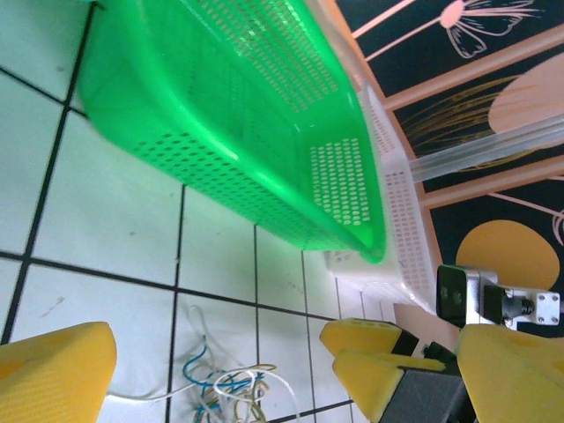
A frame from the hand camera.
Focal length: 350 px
> Would the gripper have to move left or right to meet the white basket at pixel (402, 279)?
right
> Find the gripper displacement, left-right and up-down in the camera view, that aligns it with the green basket at pixel (230, 94). [centimetres]
left: 5.8; up: 1.9
> What's the approach distance from the fingertips to the white basket at pixel (402, 279) (centimetres)?
26.4
